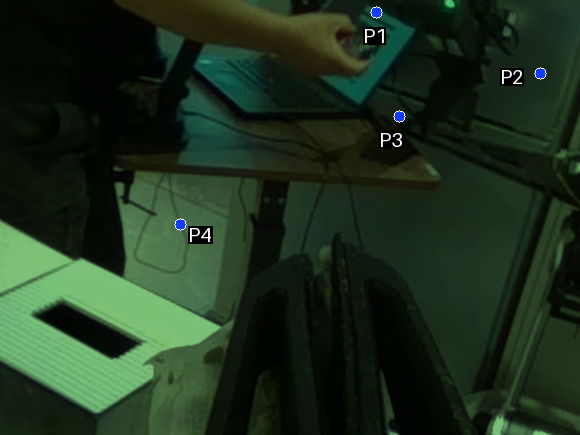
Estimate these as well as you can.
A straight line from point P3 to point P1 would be 0.22 metres long.
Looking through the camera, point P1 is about 1.74 metres away.
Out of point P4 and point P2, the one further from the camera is point P4.
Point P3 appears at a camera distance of 1.65 metres.
